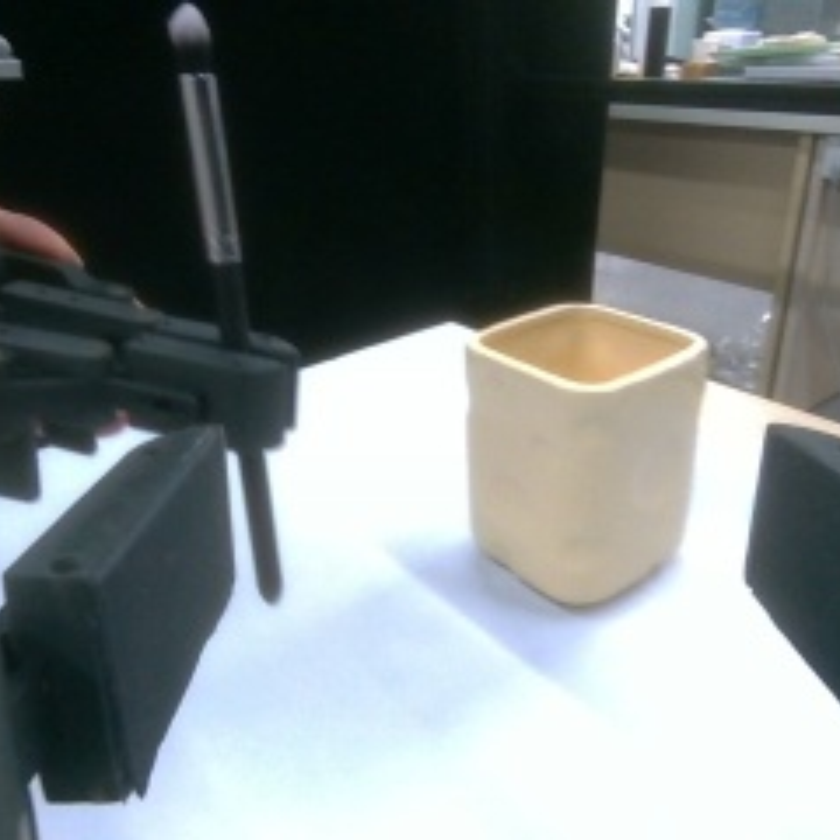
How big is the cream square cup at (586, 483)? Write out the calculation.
True span ≈ 14.0 cm
Endpoints: (586, 306), (586, 603)
Span in the image = 603 − 306 = 297 px
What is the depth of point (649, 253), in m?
1.901
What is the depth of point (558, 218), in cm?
134.8
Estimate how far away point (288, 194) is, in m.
0.970
